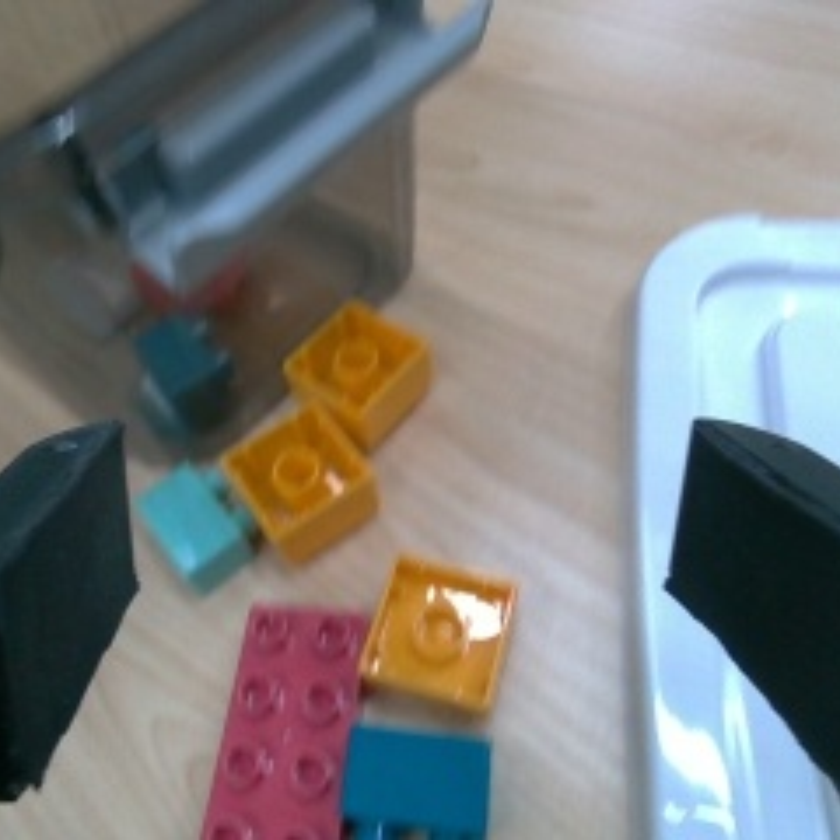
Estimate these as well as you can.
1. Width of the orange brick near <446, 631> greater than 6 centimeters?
no
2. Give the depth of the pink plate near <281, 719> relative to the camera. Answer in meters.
0.180 meters
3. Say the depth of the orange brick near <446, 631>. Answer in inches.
7.4 inches
